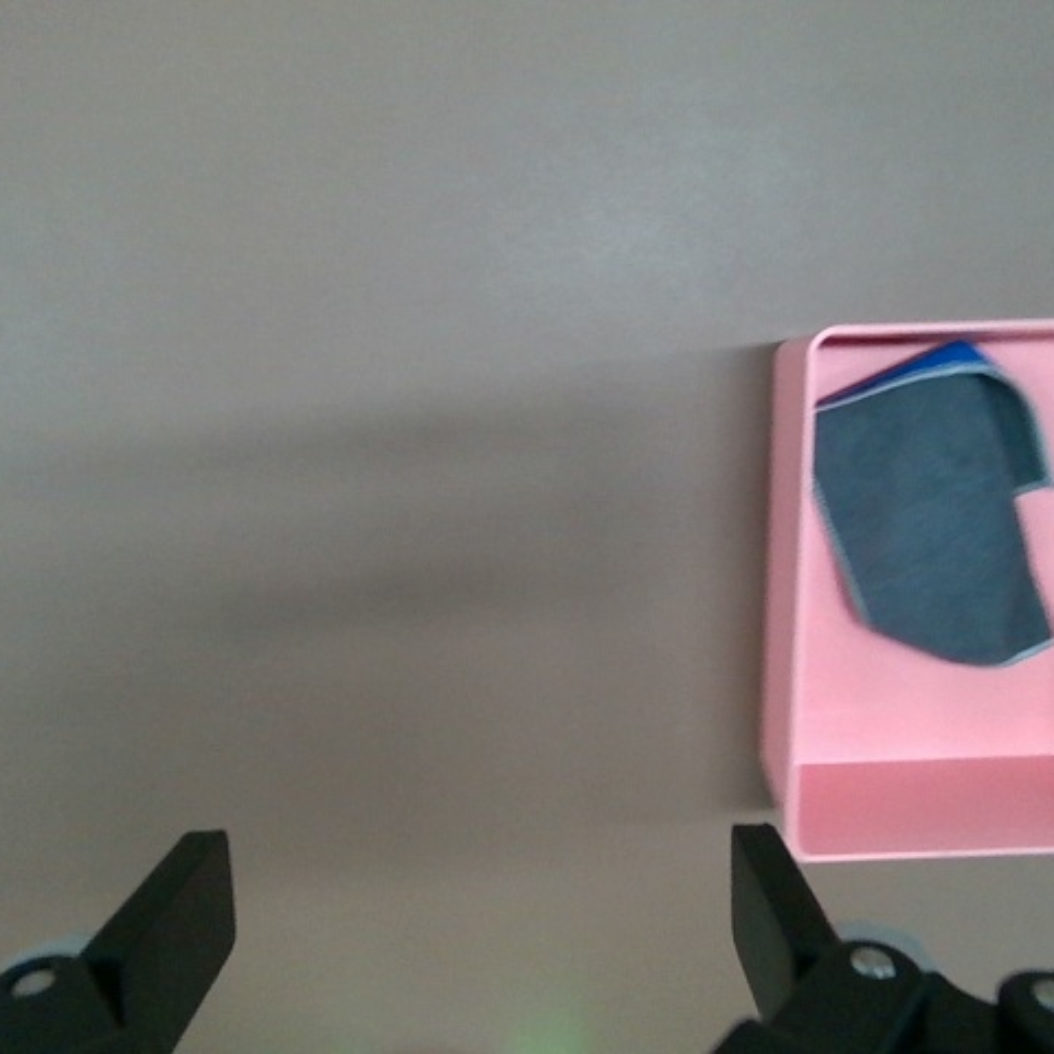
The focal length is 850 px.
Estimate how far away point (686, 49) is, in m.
0.501
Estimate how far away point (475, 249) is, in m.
0.527
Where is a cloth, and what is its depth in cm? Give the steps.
Location: (929, 514)
Endpoints: (834, 549), (1050, 481)
Apparent span = sqrt((1050 - 834)^2 + (549 - 481)^2) = 226 px
Real span: about 14.5 cm
Distance from the camera = focal length * real span / apparent span = 850 * 14.5 / 226 = 54.5 cm
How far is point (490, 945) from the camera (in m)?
0.652
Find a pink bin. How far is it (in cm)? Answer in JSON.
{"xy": [973, 813], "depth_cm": 55.4}
